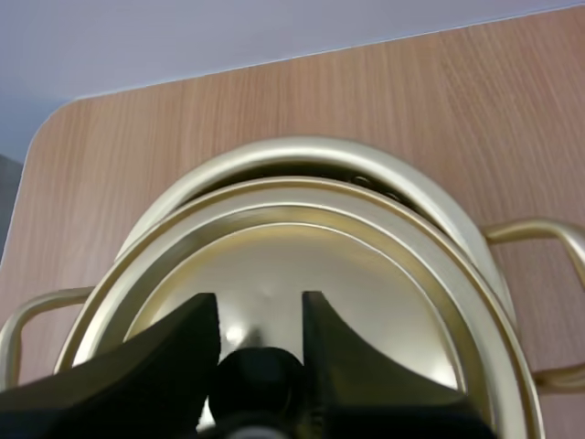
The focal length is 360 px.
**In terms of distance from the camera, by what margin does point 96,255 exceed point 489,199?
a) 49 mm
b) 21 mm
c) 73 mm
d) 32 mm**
a)

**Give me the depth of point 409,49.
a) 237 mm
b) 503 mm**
a)

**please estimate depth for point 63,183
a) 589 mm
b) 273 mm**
b)

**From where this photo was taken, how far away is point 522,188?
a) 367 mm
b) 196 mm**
b)

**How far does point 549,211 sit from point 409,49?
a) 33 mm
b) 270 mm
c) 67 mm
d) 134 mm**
d)

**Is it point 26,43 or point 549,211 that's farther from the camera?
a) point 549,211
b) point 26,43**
b)

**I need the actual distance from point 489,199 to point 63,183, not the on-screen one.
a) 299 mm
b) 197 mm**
a)

